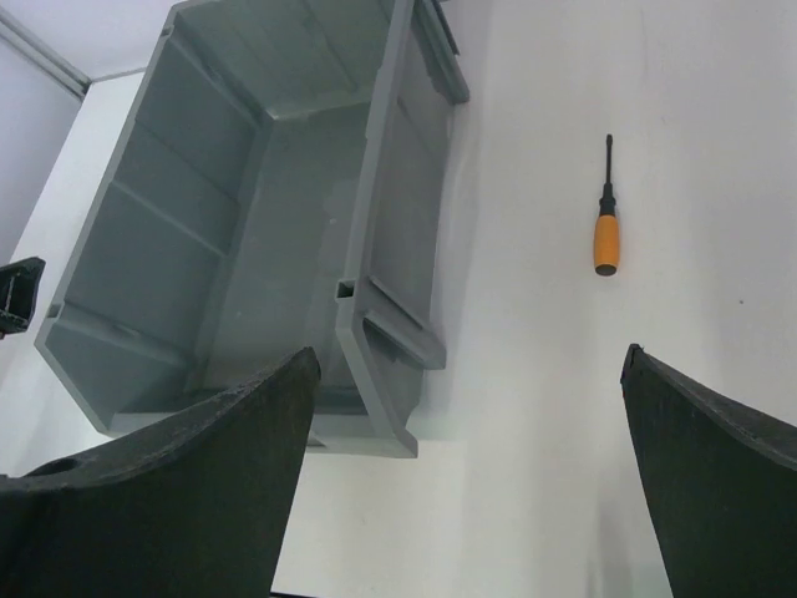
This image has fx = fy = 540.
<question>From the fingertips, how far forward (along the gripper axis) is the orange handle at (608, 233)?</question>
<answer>Approx. 26.6 cm.</answer>
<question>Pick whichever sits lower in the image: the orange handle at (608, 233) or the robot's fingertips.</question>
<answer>The robot's fingertips.</answer>
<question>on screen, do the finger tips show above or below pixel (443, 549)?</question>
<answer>Above.</answer>
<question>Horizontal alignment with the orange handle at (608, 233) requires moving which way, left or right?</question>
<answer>Right.</answer>
